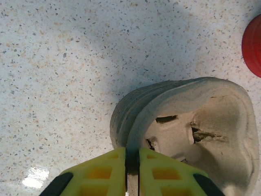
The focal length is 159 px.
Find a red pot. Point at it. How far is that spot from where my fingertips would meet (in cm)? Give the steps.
Where the fingertips would meet: at (132, 156), depth ~ 9.3 cm
Red pot: at (253, 45), depth ~ 19.8 cm
Ahead = object depth - fingertip depth = 19.8 - 9.3 = 10.5 cm
Right of the fingertips ~ 15.3 cm
Down from the fingertips ~ -10.0 cm
Total distance = sqrt(ahead**2 + right**2 + down**2) = sqrt(10.5**2 + 15.3**2 + (-10.0)**2) = 21.1 cm
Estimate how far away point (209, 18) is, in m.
0.203
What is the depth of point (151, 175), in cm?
6.2
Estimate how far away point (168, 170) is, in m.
0.069
